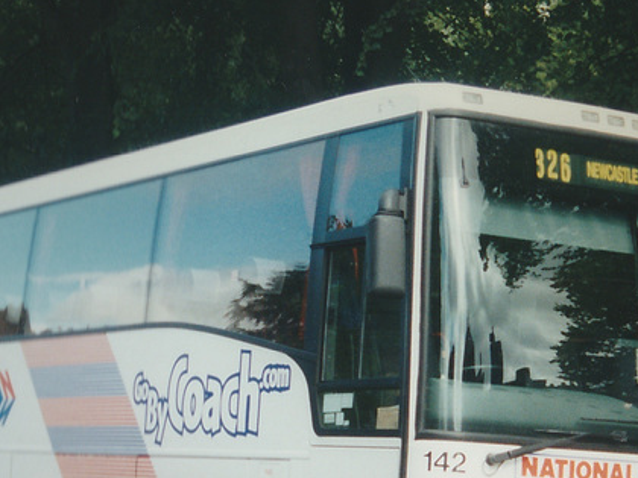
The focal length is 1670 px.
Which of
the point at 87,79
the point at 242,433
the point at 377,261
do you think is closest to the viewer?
the point at 377,261

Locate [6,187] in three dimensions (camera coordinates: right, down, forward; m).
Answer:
(-2.72, -0.45, 14.60)

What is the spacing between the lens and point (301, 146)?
10.5m

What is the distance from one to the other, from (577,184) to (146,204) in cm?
374

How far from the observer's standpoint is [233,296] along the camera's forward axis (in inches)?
428

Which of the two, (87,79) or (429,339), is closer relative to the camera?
(429,339)

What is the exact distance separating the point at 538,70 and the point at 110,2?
7947mm

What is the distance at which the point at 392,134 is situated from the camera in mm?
9570

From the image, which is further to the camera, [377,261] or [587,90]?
[587,90]

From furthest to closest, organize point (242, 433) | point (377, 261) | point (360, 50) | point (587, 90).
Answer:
point (360, 50) → point (587, 90) → point (242, 433) → point (377, 261)

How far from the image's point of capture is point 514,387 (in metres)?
9.07

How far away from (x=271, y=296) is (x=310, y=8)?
10.00 meters

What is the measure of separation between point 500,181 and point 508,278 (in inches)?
22.6

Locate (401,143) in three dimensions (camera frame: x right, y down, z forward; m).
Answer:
(0.47, -0.54, 9.45)

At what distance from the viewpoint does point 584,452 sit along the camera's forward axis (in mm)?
9190

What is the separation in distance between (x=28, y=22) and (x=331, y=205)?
59.7ft

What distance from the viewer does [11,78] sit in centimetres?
2767

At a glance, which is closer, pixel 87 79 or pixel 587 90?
pixel 587 90

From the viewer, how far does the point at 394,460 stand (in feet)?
29.7

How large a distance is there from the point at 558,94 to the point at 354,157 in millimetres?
6467

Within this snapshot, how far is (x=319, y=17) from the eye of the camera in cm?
2099

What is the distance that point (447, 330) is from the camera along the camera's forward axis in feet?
29.4

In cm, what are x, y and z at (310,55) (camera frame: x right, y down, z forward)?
(-10, -216, 1981)
